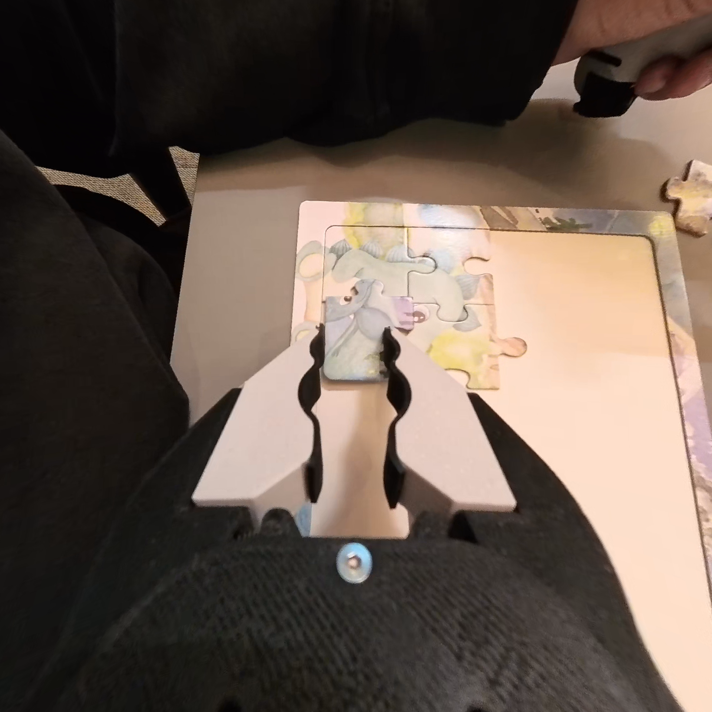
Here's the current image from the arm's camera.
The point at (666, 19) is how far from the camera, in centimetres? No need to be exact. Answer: About 12 centimetres.
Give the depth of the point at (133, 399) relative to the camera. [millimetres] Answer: About 131 millimetres.
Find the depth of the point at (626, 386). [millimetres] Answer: About 156 millimetres.
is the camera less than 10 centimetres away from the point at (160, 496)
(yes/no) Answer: Yes.
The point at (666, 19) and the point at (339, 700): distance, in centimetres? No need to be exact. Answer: About 23 centimetres.
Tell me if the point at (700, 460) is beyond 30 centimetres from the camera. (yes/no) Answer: No.
